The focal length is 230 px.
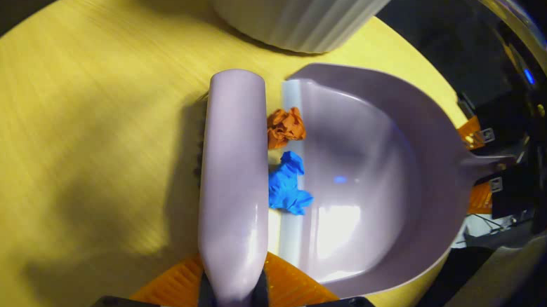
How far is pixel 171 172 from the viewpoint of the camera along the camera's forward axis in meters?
0.15

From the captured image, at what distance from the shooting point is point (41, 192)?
10.4 cm

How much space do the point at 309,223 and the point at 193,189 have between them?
0.318 ft

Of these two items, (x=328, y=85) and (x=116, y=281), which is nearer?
(x=116, y=281)

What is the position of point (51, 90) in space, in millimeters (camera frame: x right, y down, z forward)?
(-194, -66, 118)

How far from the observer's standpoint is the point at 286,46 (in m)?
0.20

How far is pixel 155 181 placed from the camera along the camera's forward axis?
0.467ft

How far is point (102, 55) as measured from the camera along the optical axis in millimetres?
141

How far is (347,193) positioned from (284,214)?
0.06 m

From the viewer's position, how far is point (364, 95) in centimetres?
21.7

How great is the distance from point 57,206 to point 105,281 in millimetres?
79

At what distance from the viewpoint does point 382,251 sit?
0.626ft

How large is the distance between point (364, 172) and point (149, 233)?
0.630 feet

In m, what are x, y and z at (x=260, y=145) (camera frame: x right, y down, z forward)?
(-0.007, -0.005, 0.112)

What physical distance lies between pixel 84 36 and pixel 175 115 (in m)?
0.15

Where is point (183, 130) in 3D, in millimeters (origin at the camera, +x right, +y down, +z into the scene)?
(-66, -20, 156)

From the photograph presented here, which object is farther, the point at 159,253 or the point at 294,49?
the point at 294,49

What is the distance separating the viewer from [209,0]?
20.1 cm

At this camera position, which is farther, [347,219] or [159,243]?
[347,219]

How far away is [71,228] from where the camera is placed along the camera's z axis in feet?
0.36

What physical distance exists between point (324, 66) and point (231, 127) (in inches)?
5.23
